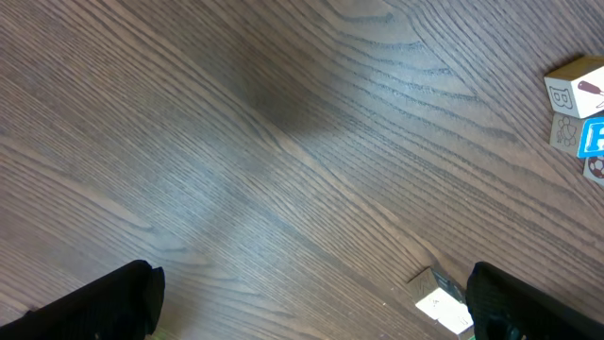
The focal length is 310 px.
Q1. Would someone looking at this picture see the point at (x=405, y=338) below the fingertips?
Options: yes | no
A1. yes

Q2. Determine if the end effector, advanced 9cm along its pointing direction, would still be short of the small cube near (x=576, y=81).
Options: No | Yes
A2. Yes

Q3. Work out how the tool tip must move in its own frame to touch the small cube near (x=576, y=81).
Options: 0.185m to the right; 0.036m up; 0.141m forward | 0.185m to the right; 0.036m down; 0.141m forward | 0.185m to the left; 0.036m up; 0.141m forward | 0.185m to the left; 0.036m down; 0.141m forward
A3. 0.185m to the right; 0.036m up; 0.141m forward

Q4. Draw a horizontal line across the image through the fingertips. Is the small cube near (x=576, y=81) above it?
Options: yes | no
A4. yes

